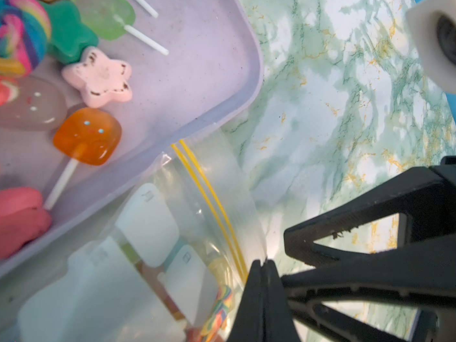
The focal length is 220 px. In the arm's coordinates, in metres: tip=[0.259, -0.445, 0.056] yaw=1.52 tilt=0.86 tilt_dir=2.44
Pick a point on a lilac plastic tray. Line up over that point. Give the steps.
Lilac plastic tray: pixel (193, 87)
Where the gripper would land: (221, 252)
Gap right in the picture ≈ -0.022 m
Gap up in the picture ≈ 0.089 m
Picture right, in the arm's axes = (cos(yaw), sin(yaw)) = (cos(1.52), sin(1.52)) = (0.051, 0.999)
Picture up, in the arm's axes = (-sin(yaw), cos(yaw)) = (-0.999, 0.051)
Move = gap right × picture right + gap up × picture up = -0.022 × (0.051, 0.999) + 0.089 × (-0.999, 0.051) = (-0.090, -0.017) m
New position = tip + move = (0.259, -0.445) + (-0.090, -0.017) = (0.169, -0.462) m
Length of the move = √((-0.090)² + (-0.017)²) = 0.092 m
Lined up to begin with (within 0.02 m)? 0.092 ≥ 0.02, so no
